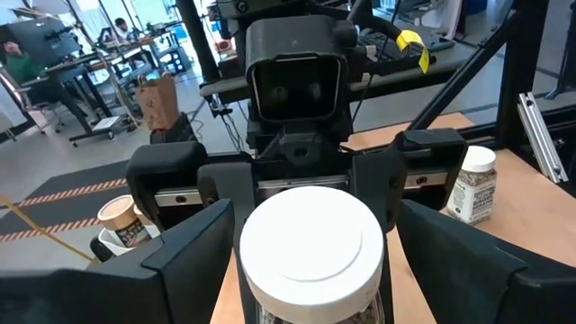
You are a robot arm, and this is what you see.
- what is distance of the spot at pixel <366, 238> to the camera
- Around 0.086 m.
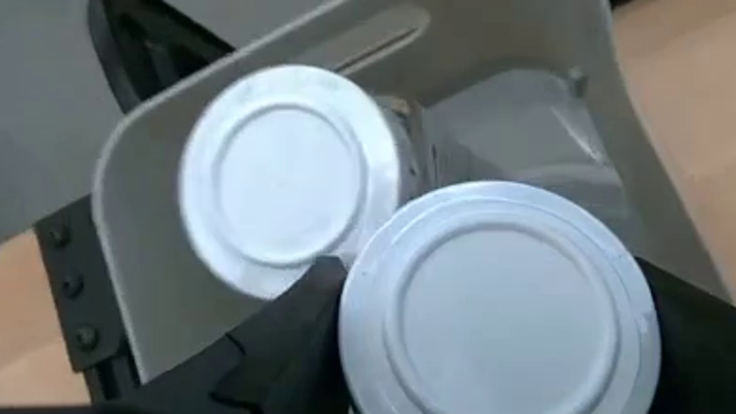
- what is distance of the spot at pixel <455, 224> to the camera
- Around 0.083 m.
